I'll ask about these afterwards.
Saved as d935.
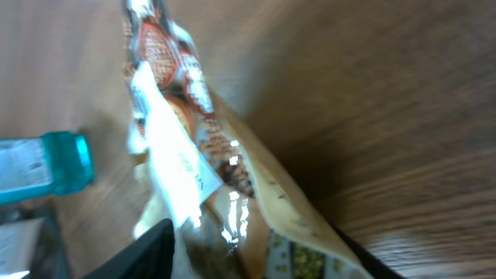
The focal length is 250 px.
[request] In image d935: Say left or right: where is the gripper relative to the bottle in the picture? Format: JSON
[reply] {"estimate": "right"}
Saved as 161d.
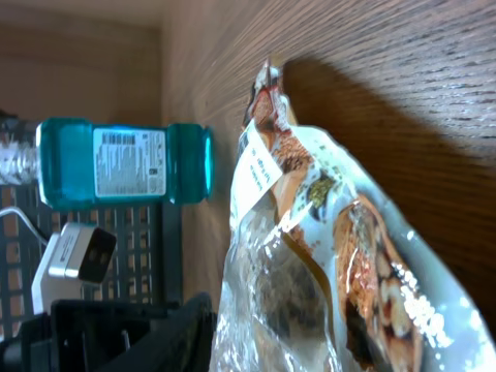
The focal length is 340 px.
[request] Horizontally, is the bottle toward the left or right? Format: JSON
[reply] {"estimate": "left"}
